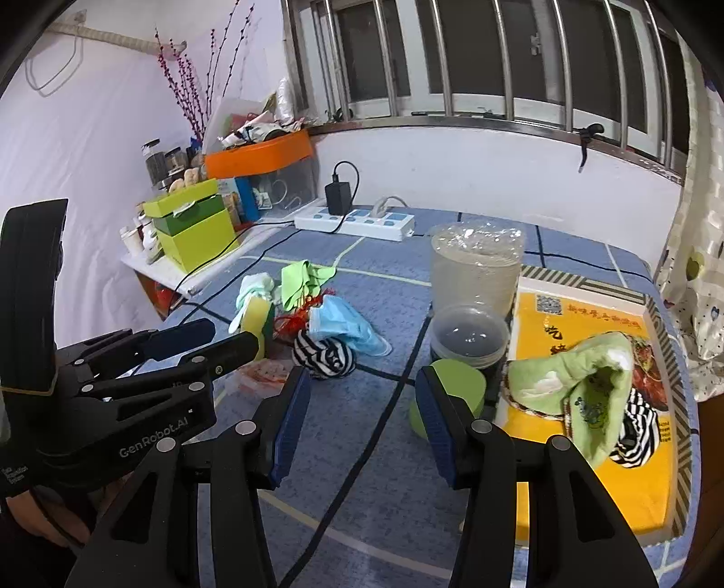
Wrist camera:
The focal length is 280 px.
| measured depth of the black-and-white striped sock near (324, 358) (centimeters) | 26.7 |
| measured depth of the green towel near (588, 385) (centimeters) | 17.8 |
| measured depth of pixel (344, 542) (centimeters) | 14.5 |
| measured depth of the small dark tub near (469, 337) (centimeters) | 21.8 |
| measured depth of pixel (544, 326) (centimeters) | 27.7 |
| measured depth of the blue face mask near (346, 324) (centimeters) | 25.9 |
